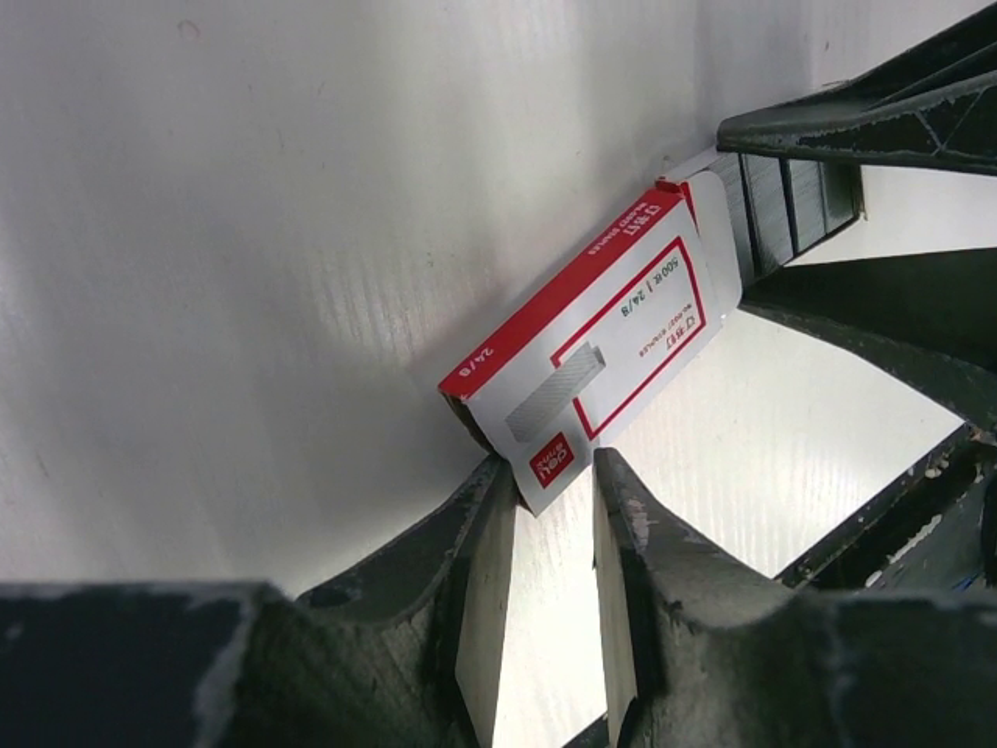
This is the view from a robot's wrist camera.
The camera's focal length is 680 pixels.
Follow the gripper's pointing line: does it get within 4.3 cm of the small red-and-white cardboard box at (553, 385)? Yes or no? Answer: Yes.
